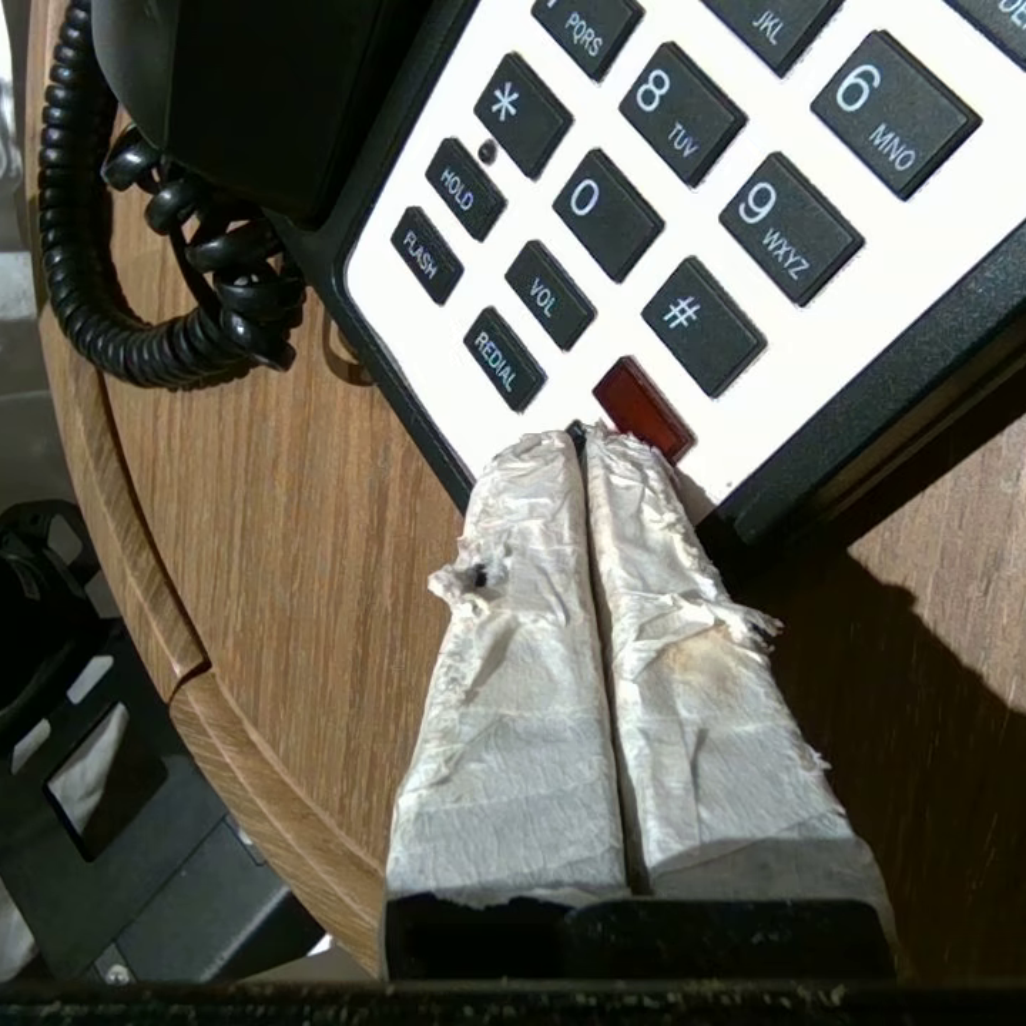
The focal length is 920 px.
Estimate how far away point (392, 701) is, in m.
0.195
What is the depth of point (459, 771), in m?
0.077
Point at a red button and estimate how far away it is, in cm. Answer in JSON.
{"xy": [626, 394], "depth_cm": 11.9}
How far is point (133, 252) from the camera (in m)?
0.242
